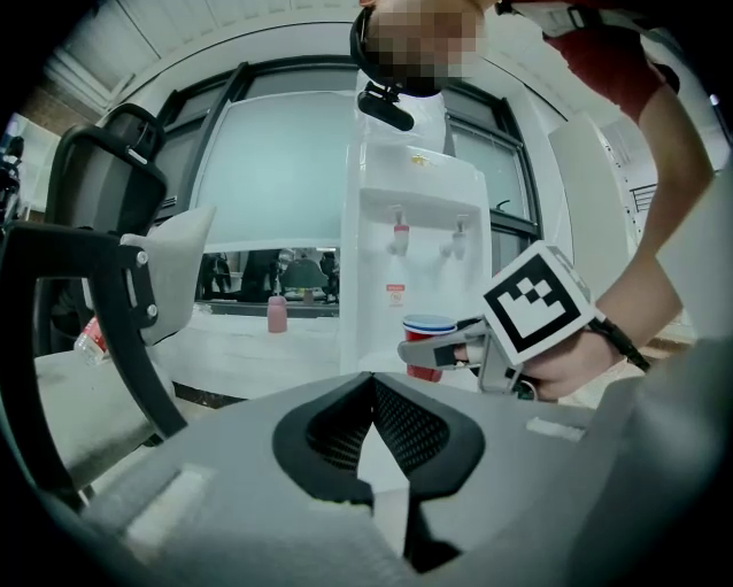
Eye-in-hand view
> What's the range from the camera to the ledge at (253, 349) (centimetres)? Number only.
57.8
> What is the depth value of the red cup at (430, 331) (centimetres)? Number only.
19.7
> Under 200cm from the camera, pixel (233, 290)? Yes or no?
Yes
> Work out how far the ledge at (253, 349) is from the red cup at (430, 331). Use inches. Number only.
25.8
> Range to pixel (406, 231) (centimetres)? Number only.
25.1
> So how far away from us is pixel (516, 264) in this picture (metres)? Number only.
0.098
